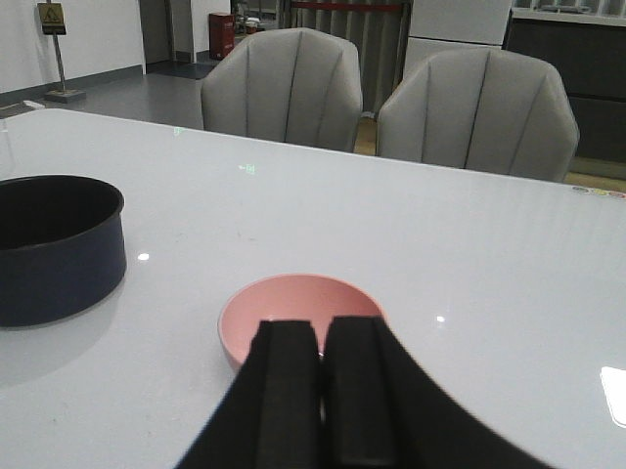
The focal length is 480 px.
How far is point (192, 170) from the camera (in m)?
0.82
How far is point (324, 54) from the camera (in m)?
1.37
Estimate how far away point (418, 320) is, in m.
0.49
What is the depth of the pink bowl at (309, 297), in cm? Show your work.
Real span ≈ 13.2 cm
Opposite edges: (218, 330), (370, 297)
Span in the image = √((370 − 218)² + (330 − 297)²) = 156 px
Depth = focal length × real span ÷ span in the image = 480 × 13.2 ÷ 156 = 40.6 cm
